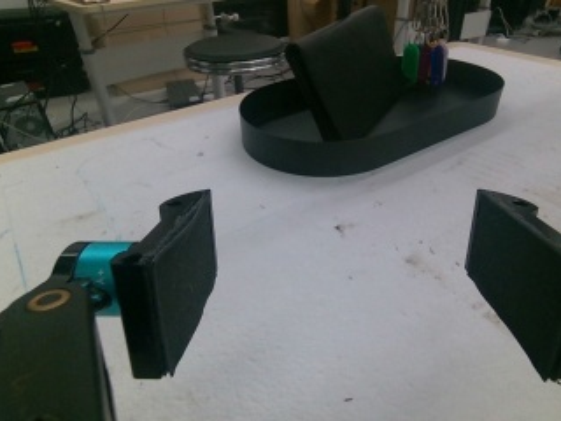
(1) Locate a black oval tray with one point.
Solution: x=358, y=158
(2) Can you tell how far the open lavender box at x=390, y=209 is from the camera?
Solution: Not found
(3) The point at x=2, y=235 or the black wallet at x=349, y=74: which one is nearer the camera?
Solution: The point at x=2, y=235
